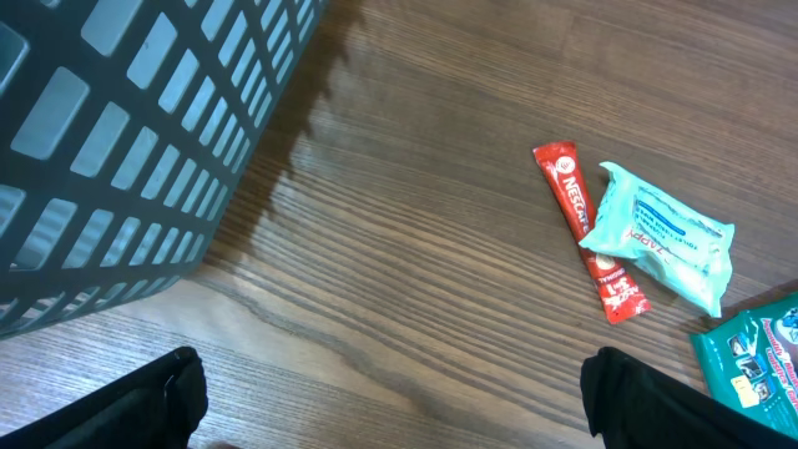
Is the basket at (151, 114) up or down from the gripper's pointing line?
up

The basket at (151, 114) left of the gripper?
yes

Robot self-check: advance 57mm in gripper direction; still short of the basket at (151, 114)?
yes

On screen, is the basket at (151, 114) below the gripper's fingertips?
no

